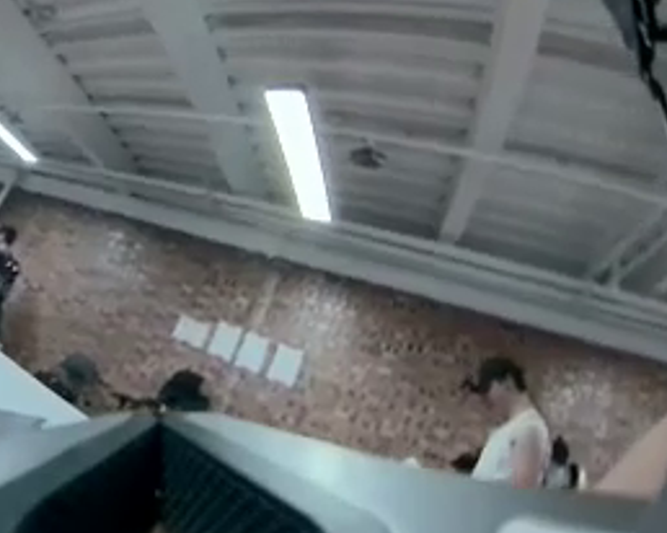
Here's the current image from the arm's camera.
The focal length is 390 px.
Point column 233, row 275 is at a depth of 334 cm.
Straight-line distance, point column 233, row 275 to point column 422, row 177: 168 cm.
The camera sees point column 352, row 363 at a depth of 310 cm.
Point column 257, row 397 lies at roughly 294 cm from the camera.
